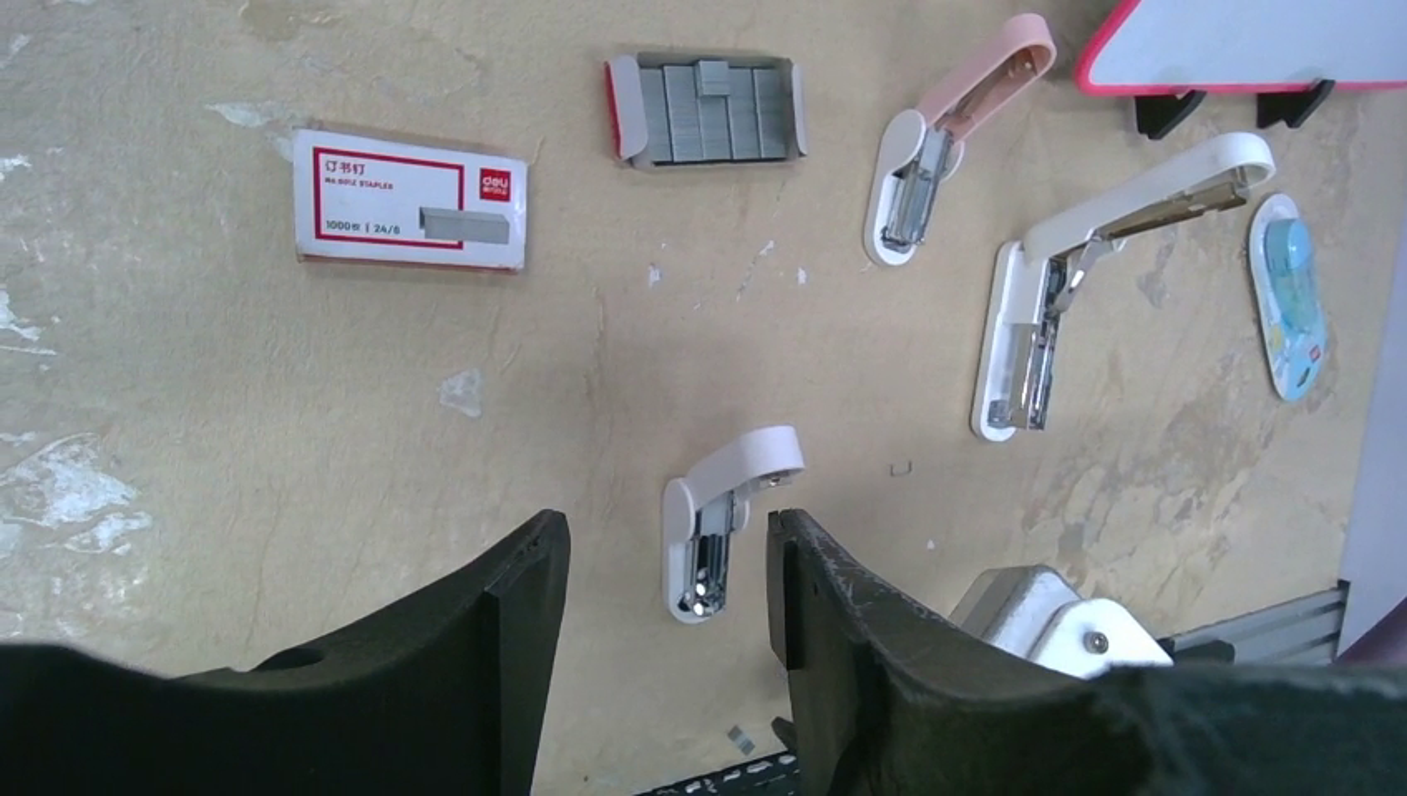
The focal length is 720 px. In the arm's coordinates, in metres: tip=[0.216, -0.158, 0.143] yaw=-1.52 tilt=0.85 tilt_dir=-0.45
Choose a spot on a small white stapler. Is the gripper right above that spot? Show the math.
Small white stapler: pixel (1203, 181)
Spot straight below the gripper: (516, 437)
Offset right in the image: about 0.253 m
Offset up in the image: about 0.101 m
Image right, in the arm's axes = (cos(yaw), sin(yaw)) = (cos(-1.52), sin(-1.52)) = (0.051, -0.999)
Image up, in the arm's axes = (-sin(yaw), cos(yaw)) = (0.999, 0.051)
Move = offset right * image right + offset up * image up = 0.253 * (0.051, -0.999) + 0.101 * (0.999, 0.051) = (0.114, -0.248) m
Target = tip + move = (0.216, -0.158) + (0.114, -0.248) = (0.330, -0.406) m
Distance to move = sqrt(0.114^2 + (-0.248)^2) = 0.273 m
Lined up (within 0.02 m)? 0.273 >= 0.02, so no
